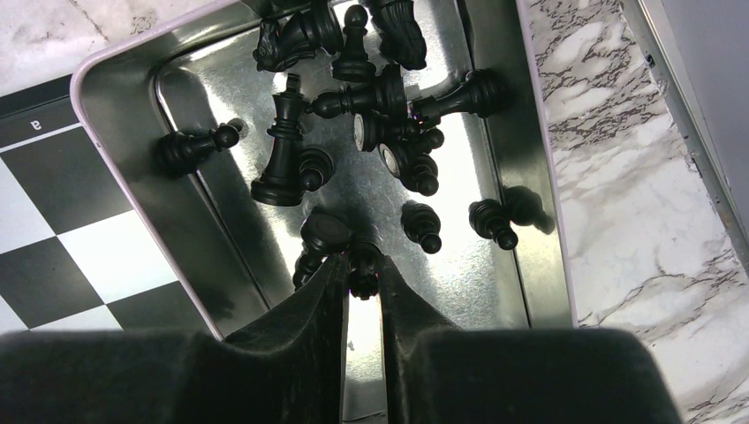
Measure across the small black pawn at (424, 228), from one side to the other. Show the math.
Real size: about 1.6 cm
Edge pixels: (403, 228), (440, 228)
Size in the image = 440 - 403 = 37 px
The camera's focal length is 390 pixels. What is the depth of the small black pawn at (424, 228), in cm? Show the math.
Depth = focal length * real size / size in the image = 390 * 1.6 / 37 = 16.9 cm
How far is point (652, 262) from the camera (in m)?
0.191
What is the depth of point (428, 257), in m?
0.175
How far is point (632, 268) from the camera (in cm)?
19.1
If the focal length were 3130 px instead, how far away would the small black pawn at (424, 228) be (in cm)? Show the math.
Depth = focal length * real size / size in the image = 3130 * 1.6 / 37 = 135.4 cm
